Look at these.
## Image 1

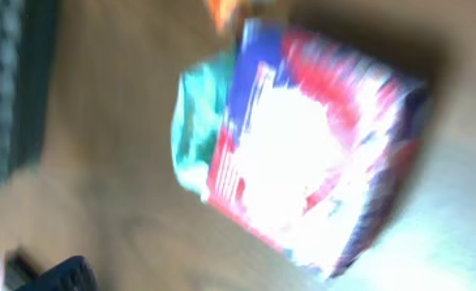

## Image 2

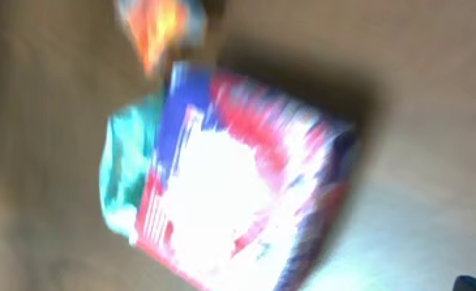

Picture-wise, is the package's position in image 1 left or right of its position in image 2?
right

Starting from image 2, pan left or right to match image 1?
left

